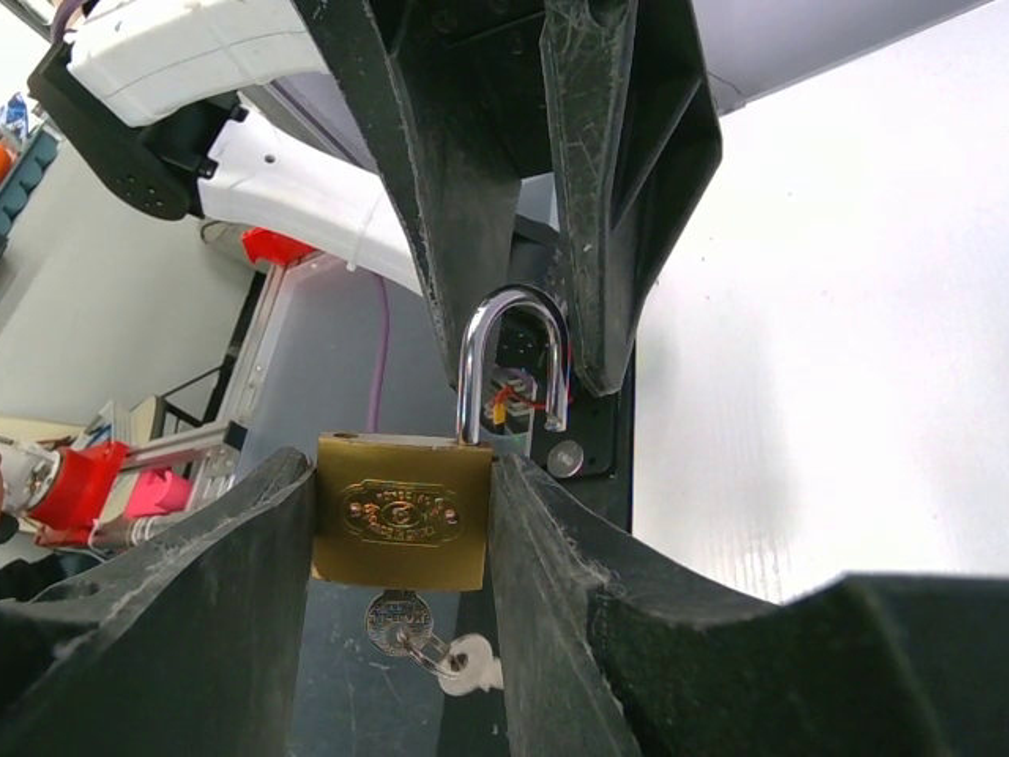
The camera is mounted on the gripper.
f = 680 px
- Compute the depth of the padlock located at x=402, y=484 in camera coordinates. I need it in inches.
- Around 5.7 inches.
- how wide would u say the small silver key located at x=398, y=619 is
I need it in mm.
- About 15 millimeters, judging by the image.
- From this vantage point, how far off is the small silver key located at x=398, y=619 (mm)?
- 151 millimeters or so.
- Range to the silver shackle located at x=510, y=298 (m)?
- The depth is 0.152 meters.
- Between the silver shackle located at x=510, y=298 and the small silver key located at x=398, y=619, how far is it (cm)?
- About 7.6 centimeters apart.
